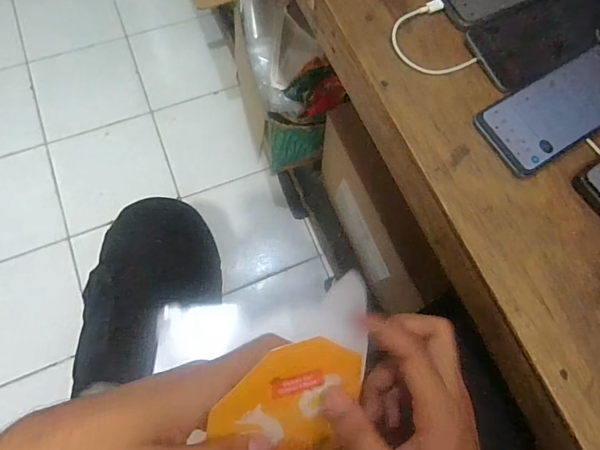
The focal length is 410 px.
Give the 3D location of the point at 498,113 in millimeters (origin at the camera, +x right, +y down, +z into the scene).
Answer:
(188, -106, 372)

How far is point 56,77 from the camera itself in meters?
1.299

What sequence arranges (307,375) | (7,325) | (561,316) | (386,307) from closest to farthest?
(307,375)
(561,316)
(386,307)
(7,325)

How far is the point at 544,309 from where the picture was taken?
32.9 centimetres

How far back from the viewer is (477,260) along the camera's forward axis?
0.341 m

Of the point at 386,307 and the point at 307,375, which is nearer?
the point at 307,375

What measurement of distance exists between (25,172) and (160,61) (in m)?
0.496

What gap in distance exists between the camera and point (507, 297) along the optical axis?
0.331 m

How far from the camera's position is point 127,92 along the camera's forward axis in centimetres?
127.7

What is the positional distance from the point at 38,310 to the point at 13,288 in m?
0.082

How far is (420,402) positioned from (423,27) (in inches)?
13.94

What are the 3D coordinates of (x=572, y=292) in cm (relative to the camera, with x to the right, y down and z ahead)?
(22.6, 5.5, 32.9)

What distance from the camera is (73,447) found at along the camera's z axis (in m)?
0.211

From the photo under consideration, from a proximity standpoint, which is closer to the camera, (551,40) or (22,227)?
(551,40)

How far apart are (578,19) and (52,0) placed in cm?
156.3

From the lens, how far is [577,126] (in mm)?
364

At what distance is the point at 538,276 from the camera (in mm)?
335

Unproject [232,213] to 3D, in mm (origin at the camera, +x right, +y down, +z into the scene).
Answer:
(-185, -36, 1185)

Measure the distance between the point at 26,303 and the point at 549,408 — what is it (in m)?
1.195

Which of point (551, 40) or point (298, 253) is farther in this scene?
point (298, 253)

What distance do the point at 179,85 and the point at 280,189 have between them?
0.478 metres

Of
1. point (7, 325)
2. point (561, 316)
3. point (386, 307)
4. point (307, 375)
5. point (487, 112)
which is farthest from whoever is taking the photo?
point (7, 325)

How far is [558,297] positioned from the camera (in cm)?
33.0
